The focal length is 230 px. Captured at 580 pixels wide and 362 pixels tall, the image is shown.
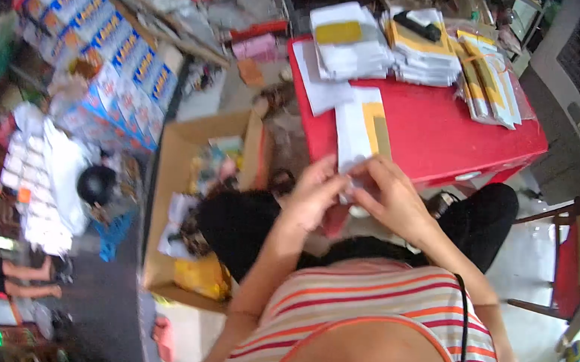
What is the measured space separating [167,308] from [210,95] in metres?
1.164

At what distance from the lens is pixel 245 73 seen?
1.117 metres

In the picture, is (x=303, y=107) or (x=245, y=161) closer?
(x=303, y=107)

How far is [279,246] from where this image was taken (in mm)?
324

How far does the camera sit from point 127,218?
909 millimetres

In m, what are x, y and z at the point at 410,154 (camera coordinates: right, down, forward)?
(0.237, -0.055, 0.410)

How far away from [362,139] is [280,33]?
3.787 ft

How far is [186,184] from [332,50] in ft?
3.004

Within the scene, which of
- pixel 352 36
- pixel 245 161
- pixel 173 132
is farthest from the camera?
pixel 173 132

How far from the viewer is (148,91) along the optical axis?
3.051ft

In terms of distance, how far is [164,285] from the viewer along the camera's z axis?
0.856 metres

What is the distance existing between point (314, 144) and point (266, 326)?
0.312 metres

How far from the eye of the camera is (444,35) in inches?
13.89

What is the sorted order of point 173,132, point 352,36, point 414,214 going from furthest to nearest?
1. point 173,132
2. point 352,36
3. point 414,214

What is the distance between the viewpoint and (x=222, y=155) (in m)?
1.011

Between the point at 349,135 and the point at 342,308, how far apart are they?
0.278 metres

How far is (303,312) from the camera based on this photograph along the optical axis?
20.5 cm

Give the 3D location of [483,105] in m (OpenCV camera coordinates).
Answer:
(0.394, -0.162, 0.330)

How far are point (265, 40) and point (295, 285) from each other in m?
1.328

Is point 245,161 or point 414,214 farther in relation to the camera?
point 245,161

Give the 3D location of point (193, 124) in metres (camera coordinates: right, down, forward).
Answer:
(-0.518, -0.309, 1.151)

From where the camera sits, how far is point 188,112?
118.7 centimetres
